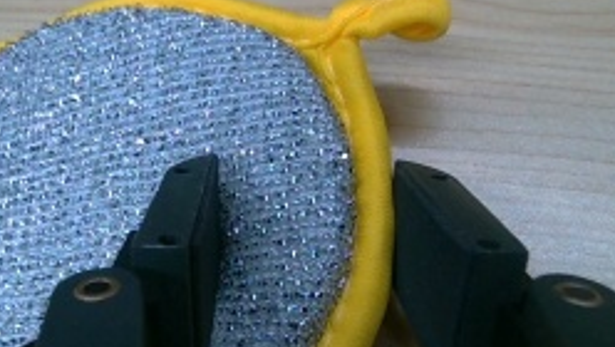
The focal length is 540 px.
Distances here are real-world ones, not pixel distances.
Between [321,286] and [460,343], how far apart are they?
0.088 ft

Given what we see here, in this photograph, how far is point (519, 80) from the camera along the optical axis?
0.132 metres

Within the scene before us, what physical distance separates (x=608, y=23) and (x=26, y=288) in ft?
0.468

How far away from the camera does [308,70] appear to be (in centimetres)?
11.2

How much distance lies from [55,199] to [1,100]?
0.030 metres

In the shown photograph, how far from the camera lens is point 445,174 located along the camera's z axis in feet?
0.301

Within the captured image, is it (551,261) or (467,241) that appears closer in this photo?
(467,241)

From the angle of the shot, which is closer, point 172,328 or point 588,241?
point 172,328

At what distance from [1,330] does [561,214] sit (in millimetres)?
115

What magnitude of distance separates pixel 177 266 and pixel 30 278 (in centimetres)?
4.9

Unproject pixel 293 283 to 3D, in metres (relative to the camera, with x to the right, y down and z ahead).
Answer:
(-0.003, 0.019, 0.094)

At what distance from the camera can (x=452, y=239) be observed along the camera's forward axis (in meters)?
0.074

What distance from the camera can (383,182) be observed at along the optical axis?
0.094 m

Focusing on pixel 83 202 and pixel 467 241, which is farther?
pixel 83 202

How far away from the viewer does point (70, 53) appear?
0.119m

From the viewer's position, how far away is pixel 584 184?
0.120m

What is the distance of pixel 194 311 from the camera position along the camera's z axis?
7.0cm

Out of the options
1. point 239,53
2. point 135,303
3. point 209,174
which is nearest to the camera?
point 135,303

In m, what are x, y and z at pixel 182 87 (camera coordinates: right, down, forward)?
(-0.026, -0.018, 0.111)

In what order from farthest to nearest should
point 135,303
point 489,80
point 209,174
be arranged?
point 489,80, point 209,174, point 135,303

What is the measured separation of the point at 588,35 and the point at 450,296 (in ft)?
0.297

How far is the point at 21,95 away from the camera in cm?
11.5

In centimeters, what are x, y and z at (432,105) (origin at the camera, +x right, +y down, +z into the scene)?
(3.0, -1.6, 13.3)
